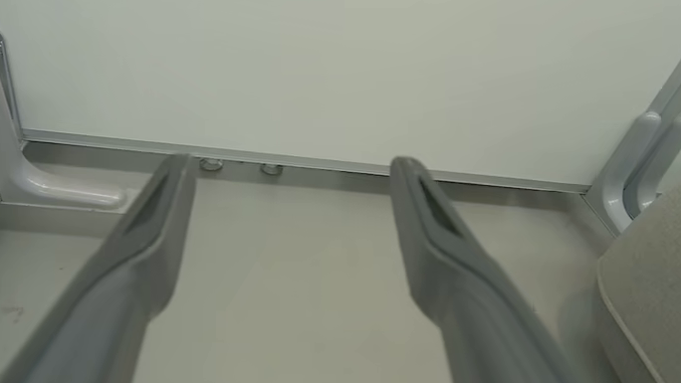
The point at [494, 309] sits 3 in from the camera.
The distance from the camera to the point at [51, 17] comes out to 22 in.
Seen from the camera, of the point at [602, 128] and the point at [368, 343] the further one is the point at [602, 128].
